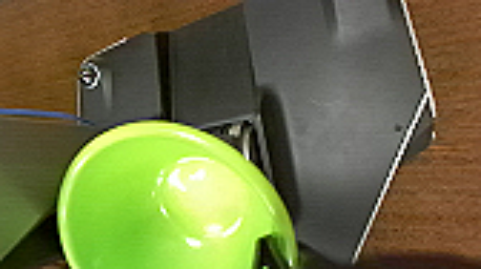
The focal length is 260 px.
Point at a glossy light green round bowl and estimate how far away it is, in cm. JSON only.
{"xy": [170, 204], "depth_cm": 16.7}
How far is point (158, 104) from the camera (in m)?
0.497
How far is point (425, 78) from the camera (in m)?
0.337
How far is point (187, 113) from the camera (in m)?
0.503
